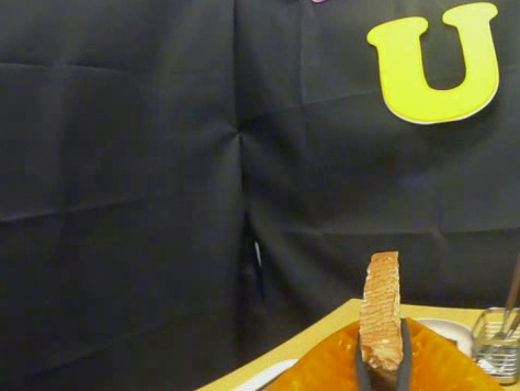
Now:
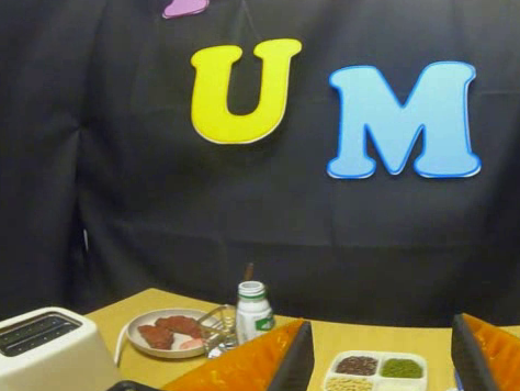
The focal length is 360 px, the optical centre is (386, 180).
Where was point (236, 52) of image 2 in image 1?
[420, 23]
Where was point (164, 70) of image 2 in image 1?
[334, 54]
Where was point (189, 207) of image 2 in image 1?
[400, 200]
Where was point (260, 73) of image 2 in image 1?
[457, 41]
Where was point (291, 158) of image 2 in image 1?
[512, 131]
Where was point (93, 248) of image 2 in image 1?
[269, 262]
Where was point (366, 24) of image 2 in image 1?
out of view
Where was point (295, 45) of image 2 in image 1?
[489, 8]
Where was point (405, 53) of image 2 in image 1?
out of view
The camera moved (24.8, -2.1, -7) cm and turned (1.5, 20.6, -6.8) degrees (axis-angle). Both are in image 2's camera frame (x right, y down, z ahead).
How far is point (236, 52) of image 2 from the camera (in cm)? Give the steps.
Same point in image 1: (420, 23)
Lens distortion: too large to triangulate
Depth: about 84.2 cm
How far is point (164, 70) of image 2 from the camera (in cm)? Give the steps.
Same point in image 1: (334, 54)
Lens distortion: too large to triangulate
Depth: about 84.5 cm
